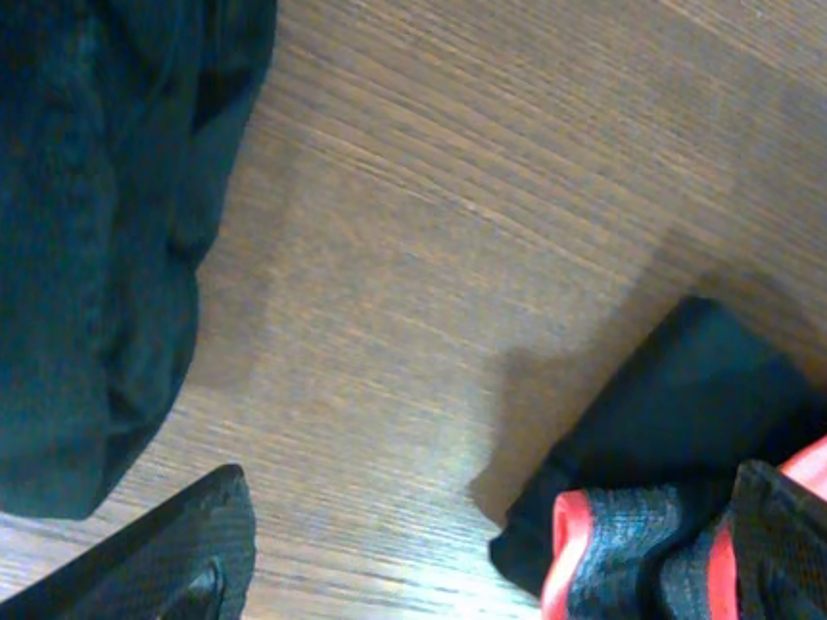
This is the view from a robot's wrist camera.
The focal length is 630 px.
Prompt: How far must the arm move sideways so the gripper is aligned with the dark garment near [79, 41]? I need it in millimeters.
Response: To be in line with the dark garment near [79, 41], the fingertips should slide 102 millimeters left.

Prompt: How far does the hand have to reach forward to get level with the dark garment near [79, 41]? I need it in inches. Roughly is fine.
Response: The remaining forward travel before the fingers are even with the dark garment near [79, 41] is 4 inches.

